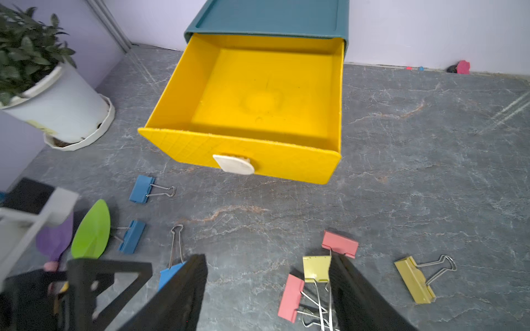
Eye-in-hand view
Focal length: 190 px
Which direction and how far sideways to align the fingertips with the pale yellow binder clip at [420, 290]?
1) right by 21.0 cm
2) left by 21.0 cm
1) right by 21.0 cm
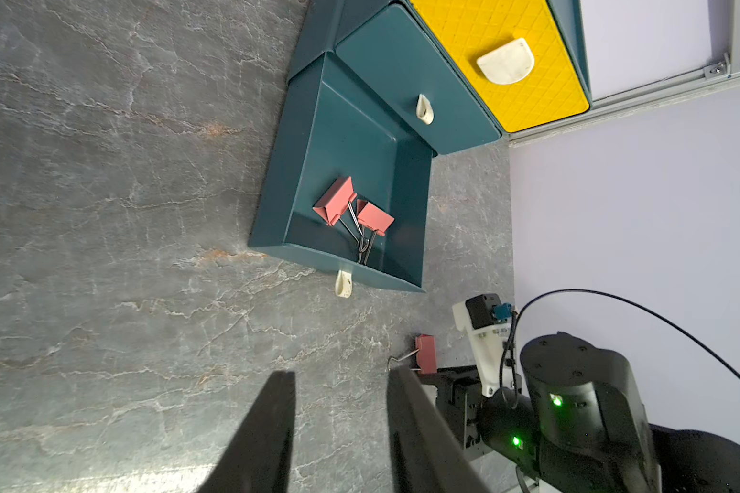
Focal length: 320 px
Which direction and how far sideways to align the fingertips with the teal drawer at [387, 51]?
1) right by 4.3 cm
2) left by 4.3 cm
1) right by 4.3 cm
